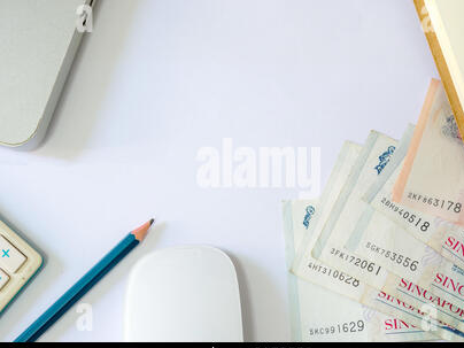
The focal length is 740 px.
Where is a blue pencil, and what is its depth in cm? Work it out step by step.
Position in the image: (84, 285)
Opposite edges: (15, 341), (153, 219)
Apparent span = √((153 − 15)² + (341 − 219)²) = 184 px
True span ≈ 9.2 cm
Depth = focal length × true span ÷ apparent span = 740 × 9.2 ÷ 184 = 37.0 cm
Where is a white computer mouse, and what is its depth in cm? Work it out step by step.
Position in the image: (184, 298)
Opposite edges: (125, 301), (239, 294)
Apparent span = √((239 − 125)² + (301 − 294)²) = 114 px
True span ≈ 5.6 cm
Depth = focal length × true span ÷ apparent span = 740 × 5.6 ÷ 114 = 36.4 cm
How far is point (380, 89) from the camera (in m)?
0.401
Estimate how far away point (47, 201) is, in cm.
38.3
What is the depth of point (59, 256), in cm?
38.0
